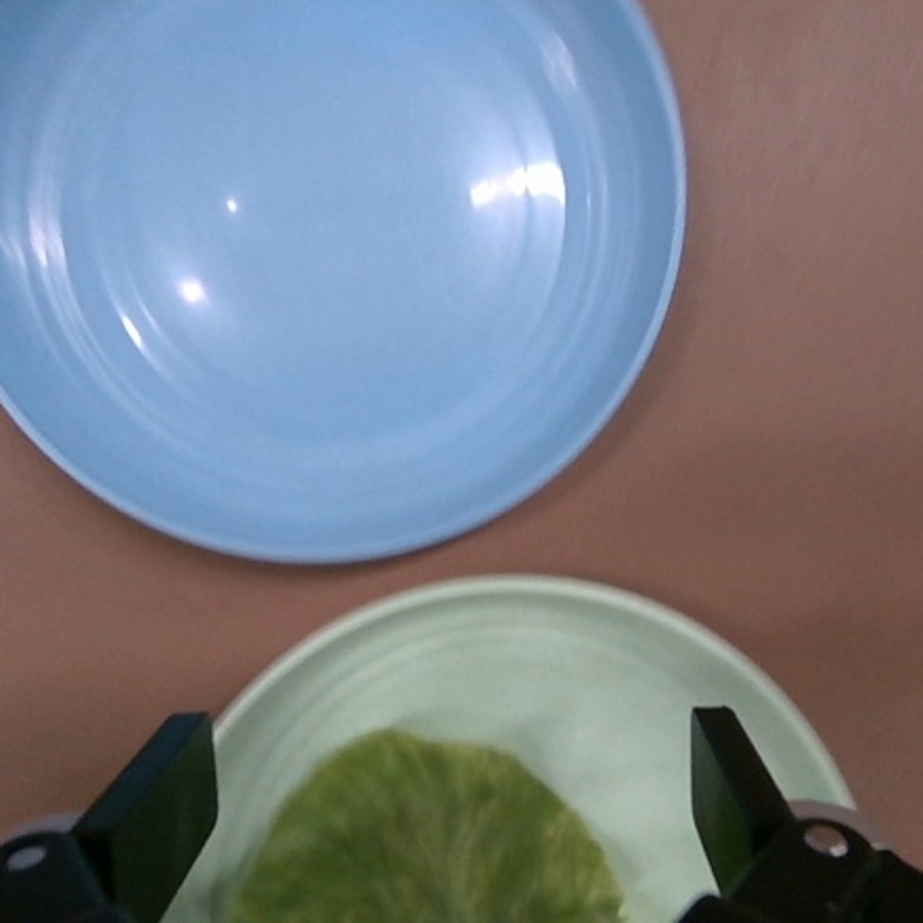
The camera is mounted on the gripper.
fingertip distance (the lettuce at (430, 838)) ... 2.8 in
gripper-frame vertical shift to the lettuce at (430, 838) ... 2.2 in down
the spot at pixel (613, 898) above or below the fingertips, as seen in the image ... below
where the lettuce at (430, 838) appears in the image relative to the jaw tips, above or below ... below
